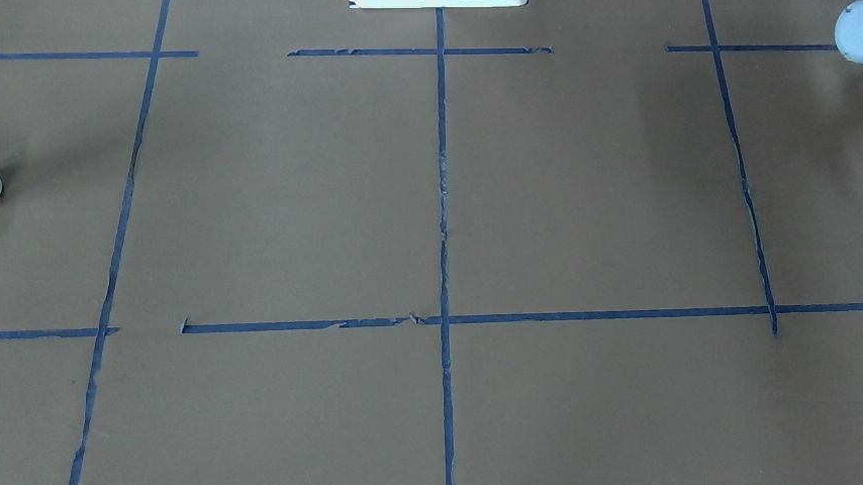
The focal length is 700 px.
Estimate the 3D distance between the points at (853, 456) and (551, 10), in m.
0.707
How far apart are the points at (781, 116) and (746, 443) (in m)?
0.459
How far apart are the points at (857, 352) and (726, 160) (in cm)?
29.2
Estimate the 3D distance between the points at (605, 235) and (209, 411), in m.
0.512
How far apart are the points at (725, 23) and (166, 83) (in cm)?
80.4
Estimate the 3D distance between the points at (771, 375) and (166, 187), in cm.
77.9
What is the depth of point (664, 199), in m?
0.913
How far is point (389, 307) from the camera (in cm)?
83.7
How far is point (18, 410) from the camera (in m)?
0.774
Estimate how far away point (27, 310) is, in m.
0.816
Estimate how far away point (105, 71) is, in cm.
96.1
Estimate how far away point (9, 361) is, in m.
0.788
